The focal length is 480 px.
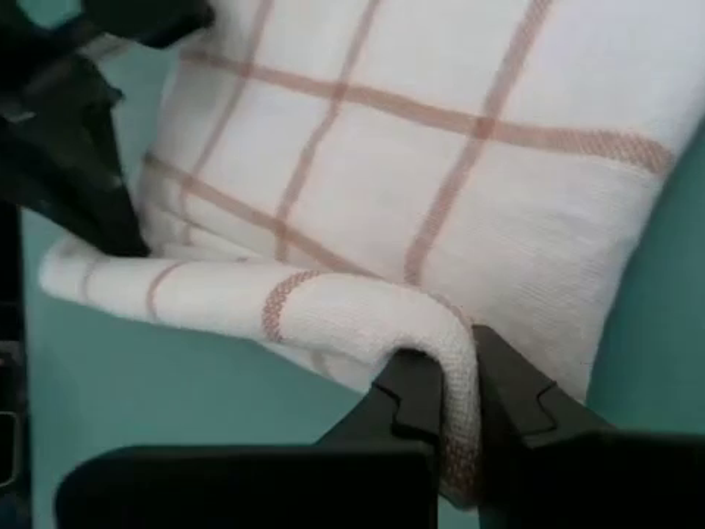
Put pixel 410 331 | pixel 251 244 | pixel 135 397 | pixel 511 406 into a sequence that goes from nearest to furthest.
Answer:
1. pixel 511 406
2. pixel 410 331
3. pixel 251 244
4. pixel 135 397

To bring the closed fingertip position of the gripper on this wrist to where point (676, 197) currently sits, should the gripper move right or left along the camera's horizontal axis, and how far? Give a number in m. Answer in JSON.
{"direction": "right", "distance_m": 0.069}

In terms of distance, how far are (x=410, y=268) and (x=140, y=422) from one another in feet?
0.630

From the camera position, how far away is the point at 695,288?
0.392 feet

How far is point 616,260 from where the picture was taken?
113 millimetres

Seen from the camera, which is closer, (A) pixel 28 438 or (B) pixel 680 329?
(B) pixel 680 329

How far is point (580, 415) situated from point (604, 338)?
0.251ft

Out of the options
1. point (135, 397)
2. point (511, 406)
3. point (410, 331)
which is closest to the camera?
point (511, 406)

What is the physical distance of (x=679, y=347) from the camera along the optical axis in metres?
0.118

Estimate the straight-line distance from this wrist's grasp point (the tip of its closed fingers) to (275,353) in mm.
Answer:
113

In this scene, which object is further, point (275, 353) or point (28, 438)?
point (28, 438)

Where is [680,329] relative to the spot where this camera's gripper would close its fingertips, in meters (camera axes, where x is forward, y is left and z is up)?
(0.011, -0.067, 0.002)

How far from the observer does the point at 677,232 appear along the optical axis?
124 mm

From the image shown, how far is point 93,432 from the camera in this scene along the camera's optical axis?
0.953 feet

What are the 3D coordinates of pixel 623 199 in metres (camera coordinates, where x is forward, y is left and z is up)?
(0.110, -0.066, 0.016)

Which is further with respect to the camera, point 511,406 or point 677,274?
point 677,274

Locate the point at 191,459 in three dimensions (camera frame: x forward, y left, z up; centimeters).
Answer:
(3.7, 1.2, -1.5)

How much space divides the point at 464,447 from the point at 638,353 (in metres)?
0.073

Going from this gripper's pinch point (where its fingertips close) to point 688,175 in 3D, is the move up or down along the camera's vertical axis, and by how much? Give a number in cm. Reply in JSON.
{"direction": "up", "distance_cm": 4.4}

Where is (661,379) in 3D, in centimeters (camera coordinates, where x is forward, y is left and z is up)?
(11.8, -8.1, -3.0)

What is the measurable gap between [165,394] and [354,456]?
9.53 inches

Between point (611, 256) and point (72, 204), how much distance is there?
21.0cm

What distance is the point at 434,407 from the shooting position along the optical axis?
68 millimetres

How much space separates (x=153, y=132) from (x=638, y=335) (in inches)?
9.13

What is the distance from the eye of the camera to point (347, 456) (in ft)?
0.118

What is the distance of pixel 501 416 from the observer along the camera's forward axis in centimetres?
6.6

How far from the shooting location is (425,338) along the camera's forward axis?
9.1 centimetres
